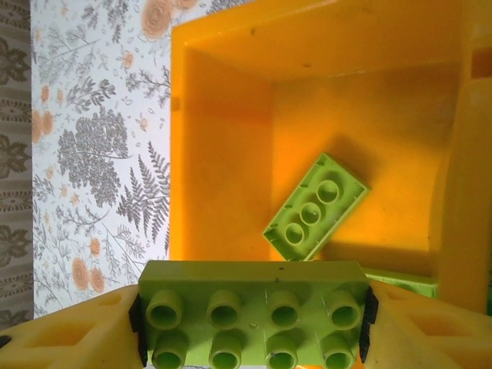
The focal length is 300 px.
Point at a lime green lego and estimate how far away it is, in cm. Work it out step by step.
Pixel: (227, 315)
Edge pixels: (144, 314), (362, 314)
Size in the image = 362 − 144 = 218 px
Physical size ≈ 5.8 cm
Depth = focal length × physical size / size in the image = 300 × 5.8 / 218 = 8.0 cm
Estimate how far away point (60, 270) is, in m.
0.396
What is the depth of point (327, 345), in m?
0.083
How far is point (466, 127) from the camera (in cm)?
7.6
